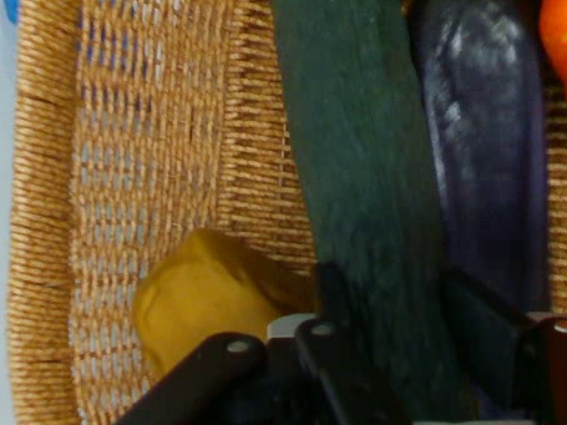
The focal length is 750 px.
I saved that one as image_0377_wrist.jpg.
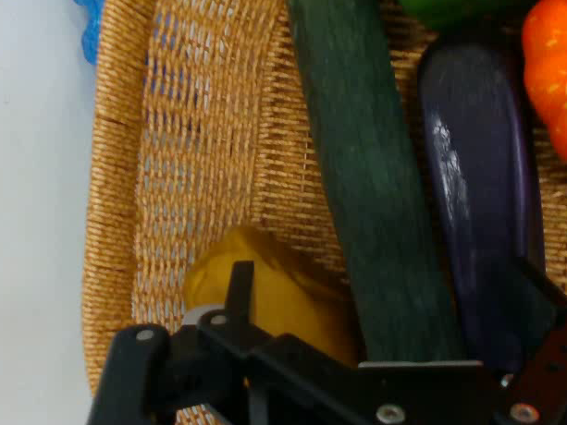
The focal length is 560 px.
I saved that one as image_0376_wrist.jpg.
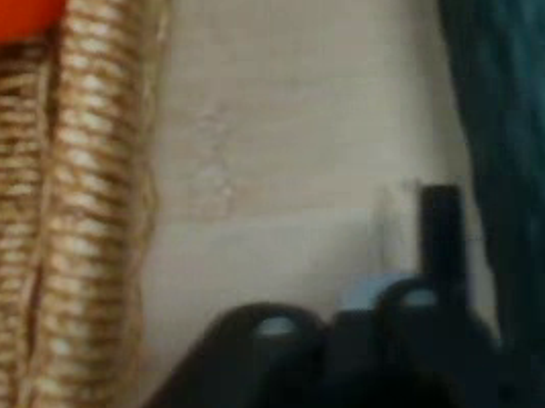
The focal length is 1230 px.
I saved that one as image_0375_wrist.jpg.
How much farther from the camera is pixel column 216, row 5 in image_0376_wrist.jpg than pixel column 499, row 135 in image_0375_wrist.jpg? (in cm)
8.0 cm
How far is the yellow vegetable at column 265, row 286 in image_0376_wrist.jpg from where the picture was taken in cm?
23.4 cm
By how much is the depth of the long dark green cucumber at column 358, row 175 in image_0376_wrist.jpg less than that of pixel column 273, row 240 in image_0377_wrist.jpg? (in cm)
8.0 cm
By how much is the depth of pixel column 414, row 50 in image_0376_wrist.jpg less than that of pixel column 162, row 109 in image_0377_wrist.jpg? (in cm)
5.2 cm
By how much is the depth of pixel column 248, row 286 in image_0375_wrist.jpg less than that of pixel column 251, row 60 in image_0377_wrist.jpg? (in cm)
5.4 cm
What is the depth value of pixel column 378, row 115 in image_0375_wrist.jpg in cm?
24.2 cm
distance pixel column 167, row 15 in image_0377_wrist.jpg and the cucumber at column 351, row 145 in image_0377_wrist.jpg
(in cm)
13.1 cm
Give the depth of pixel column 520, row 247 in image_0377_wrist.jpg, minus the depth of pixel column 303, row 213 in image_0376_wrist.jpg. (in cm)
-6.6 cm
